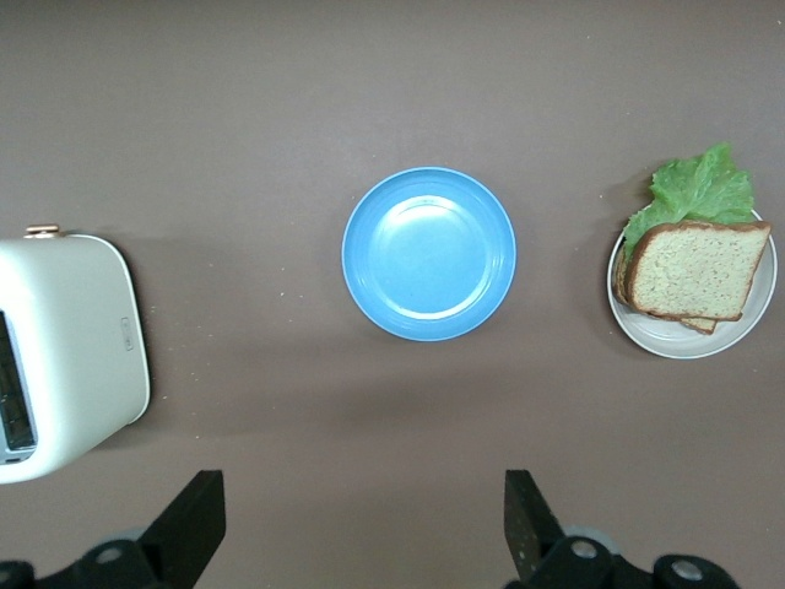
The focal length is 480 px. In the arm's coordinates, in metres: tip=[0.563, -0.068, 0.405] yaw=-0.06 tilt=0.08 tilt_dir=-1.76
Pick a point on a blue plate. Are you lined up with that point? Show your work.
Blue plate: at (429, 238)
Spot straight below the gripper: (391, 293)
Offset right in the image ≈ 0.046 m
Offset up in the image ≈ 0.064 m
Image right, in the arm's axes = (cos(yaw), sin(yaw)) = (cos(-0.06), sin(-0.06)) = (0.998, -0.060)
Image up, in the arm's axes = (-sin(yaw), cos(yaw)) = (0.060, 0.998)
Move = offset right × image right + offset up × image up = 0.046 × (0.998, -0.060) + 0.064 × (0.060, 0.998) = (0.050, 0.061) m
New position = tip + move = (0.563, -0.068) + (0.050, 0.061) = (0.613, -0.007) m
Length of the move = √(0.050² + 0.061²) = 0.079 m
Lined up (within 0.02 m)? 0.079 ≥ 0.02, so no
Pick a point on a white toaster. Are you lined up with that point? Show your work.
White toaster: at (75, 381)
Spot straight below the gripper: (391, 293)
Offset right in the image ≈ -0.295 m
Offset up in the image ≈ -0.055 m
Image right, in the arm's axes = (cos(yaw), sin(yaw)) = (cos(-0.06), sin(-0.06)) = (0.998, -0.060)
Image up, in the arm's axes = (-sin(yaw), cos(yaw)) = (0.060, 0.998)
Move = offset right × image right + offset up × image up = -0.295 × (0.998, -0.060) + (-0.055) × (0.060, 0.998) = (-0.298, -0.037) m
New position = tip + move = (0.563, -0.068) + (-0.298, -0.037) = (0.265, -0.105) m
Length of the move = √((-0.298)² + (-0.037)²) = 0.300 m
Lined up (within 0.02 m)? 0.300 ≥ 0.02, so no
